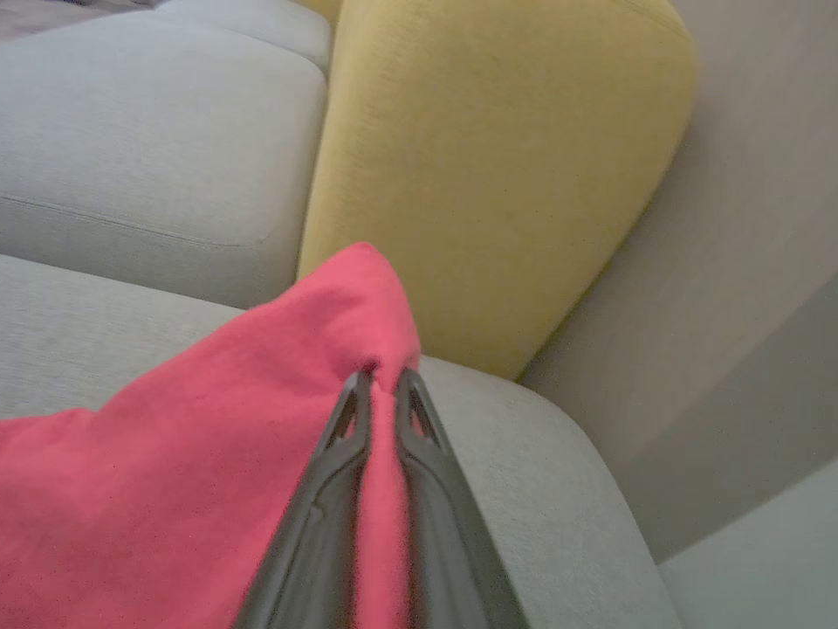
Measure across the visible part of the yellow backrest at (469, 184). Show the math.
Actual size ~ 32.4 cm
Opposite edges: (313, 179), (652, 191)
Size in pixels = sqrt((652 - 313)**2 + (191 - 179)**2) = 339 px
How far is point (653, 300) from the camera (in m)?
0.41
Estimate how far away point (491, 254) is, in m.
0.41
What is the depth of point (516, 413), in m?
0.38
